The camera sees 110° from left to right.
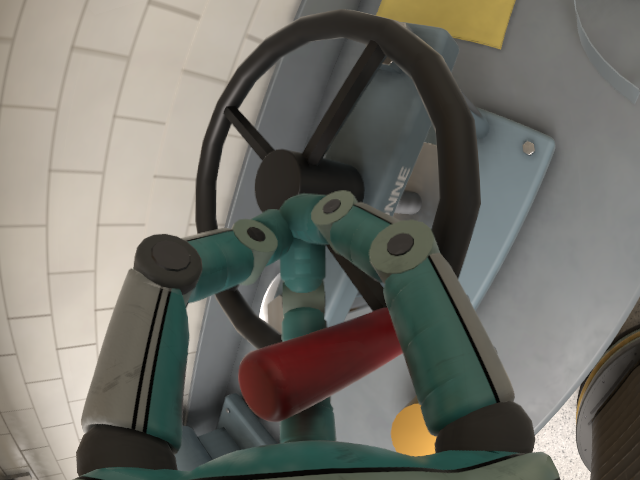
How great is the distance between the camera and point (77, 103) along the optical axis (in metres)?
0.296

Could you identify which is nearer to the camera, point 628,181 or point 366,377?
point 628,181

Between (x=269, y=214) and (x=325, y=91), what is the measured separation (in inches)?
18.93

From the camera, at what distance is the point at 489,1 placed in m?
0.331

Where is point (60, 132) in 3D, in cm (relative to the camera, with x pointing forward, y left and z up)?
(29.7, 30.8, 12.7)

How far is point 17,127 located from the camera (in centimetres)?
25.3

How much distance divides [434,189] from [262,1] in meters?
0.358

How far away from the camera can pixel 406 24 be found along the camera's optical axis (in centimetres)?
17.2

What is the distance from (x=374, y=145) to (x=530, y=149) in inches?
8.37

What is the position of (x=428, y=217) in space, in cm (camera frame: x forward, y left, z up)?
(29.6, -10.0, 2.1)

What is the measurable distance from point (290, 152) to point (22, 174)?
35.8cm

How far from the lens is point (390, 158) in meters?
0.201

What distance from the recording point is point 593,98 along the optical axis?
0.266 m

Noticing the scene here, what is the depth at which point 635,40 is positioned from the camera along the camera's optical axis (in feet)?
0.694

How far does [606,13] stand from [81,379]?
98.0cm

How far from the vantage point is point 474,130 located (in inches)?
4.62

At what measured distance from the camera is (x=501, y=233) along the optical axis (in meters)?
0.331

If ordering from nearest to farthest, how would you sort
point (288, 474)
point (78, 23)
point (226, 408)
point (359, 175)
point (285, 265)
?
1. point (288, 474)
2. point (285, 265)
3. point (359, 175)
4. point (78, 23)
5. point (226, 408)

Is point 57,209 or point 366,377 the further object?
point 366,377

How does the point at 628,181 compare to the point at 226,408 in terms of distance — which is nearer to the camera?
the point at 628,181

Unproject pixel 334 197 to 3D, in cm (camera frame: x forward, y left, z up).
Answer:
(11.2, -0.5, 1.4)

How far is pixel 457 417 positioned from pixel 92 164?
44.9 centimetres

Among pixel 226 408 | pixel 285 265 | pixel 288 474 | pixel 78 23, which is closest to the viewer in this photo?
pixel 288 474
